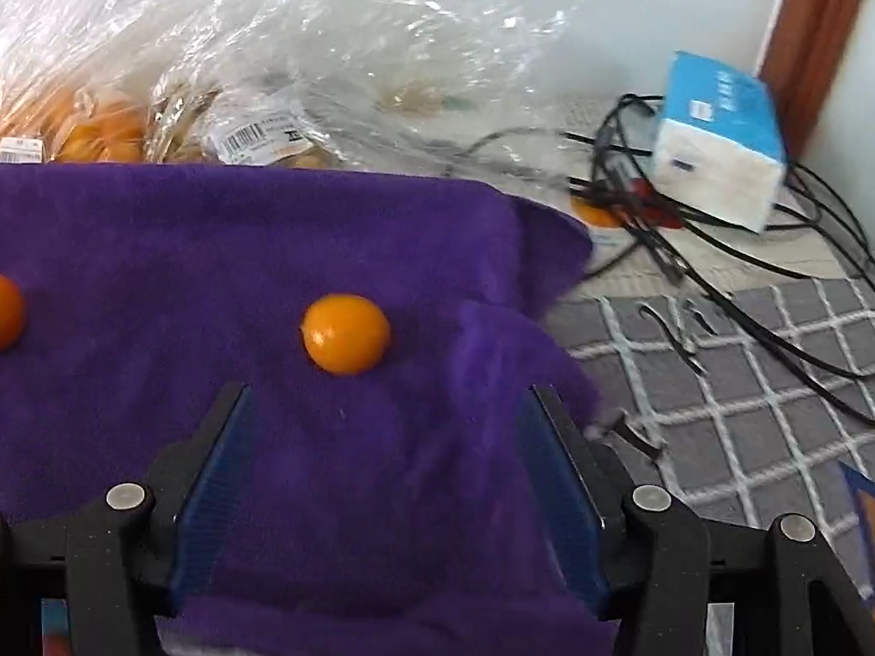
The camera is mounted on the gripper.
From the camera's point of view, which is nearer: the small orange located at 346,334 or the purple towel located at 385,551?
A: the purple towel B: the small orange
A
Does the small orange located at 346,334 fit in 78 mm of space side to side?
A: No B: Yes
B
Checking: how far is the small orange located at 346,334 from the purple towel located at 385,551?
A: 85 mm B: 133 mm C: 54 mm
A
